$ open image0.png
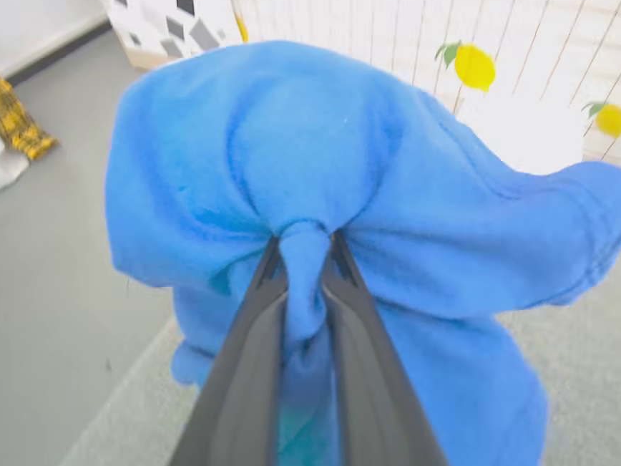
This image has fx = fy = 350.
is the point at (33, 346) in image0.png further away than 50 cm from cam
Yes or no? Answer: yes
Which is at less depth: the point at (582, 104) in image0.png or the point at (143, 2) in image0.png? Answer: point at (582, 104) in image0.png
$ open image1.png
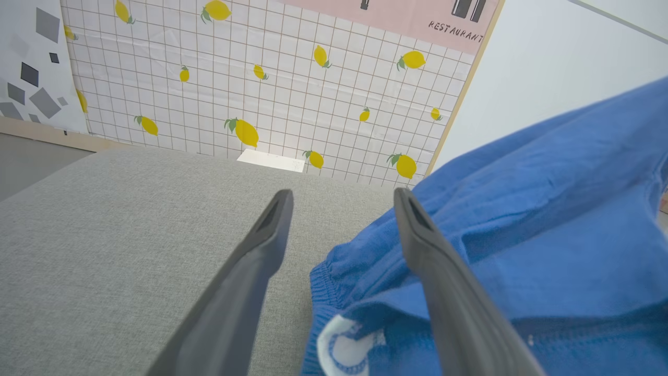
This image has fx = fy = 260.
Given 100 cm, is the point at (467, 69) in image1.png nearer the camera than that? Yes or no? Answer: yes
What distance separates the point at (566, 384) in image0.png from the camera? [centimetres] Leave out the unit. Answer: 19.9
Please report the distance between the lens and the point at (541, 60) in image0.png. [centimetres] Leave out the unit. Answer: 60.8
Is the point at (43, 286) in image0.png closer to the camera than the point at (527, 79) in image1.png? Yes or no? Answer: yes
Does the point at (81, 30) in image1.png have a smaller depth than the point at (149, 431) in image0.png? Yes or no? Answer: no
